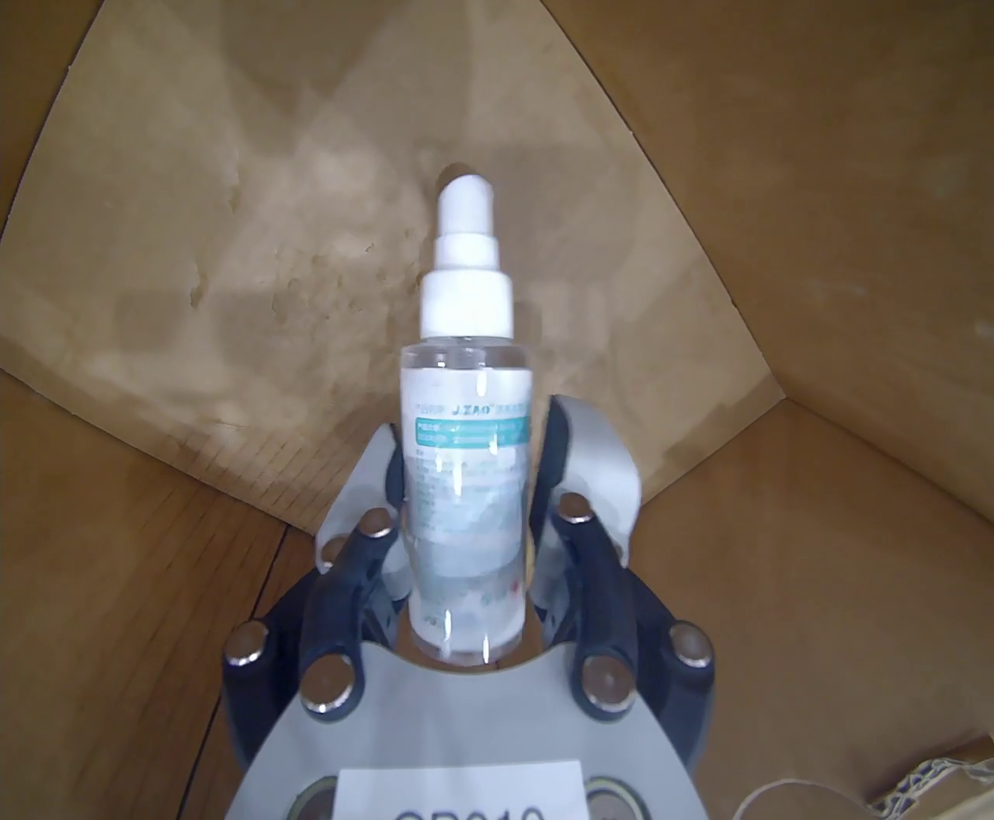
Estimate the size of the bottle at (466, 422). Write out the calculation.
Physical span: about 14.2 cm
Opposite edges: (466, 175), (466, 665)
Apparent span = 665 - 175 = 490 px
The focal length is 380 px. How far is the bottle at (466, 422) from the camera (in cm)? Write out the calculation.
Distance from the camera = focal length * physical span / apparent span = 380 * 14.2 / 490 = 11.0 cm
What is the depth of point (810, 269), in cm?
10.4
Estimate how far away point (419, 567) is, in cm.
10.8
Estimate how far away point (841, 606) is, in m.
0.13
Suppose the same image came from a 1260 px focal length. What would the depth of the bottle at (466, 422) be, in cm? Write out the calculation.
Distance from the camera = focal length * physical span / apparent span = 1260 * 14.2 / 490 = 36.5 cm
